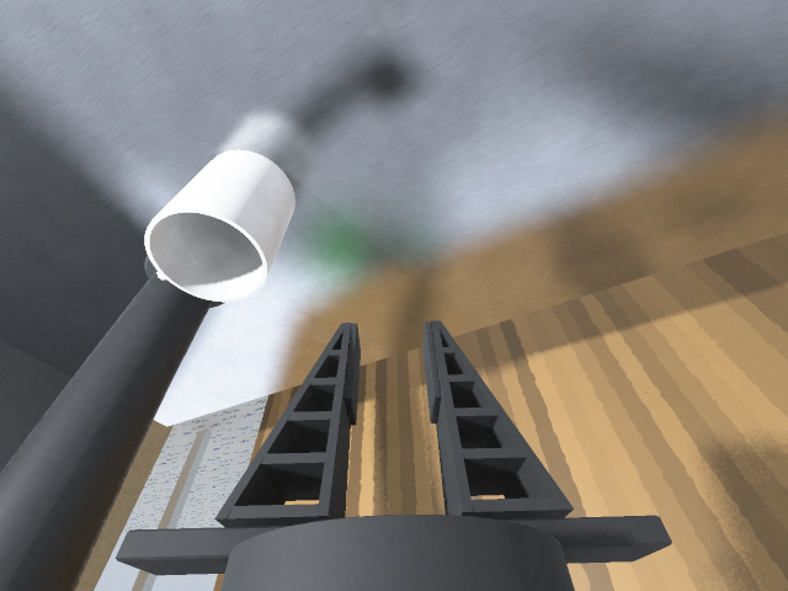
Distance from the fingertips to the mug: 25.0 cm.
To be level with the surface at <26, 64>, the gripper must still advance 22.5 cm.
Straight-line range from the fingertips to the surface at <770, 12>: 36.6 cm.
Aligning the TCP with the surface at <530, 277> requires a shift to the right.
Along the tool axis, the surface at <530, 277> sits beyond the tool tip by 22.0 cm.
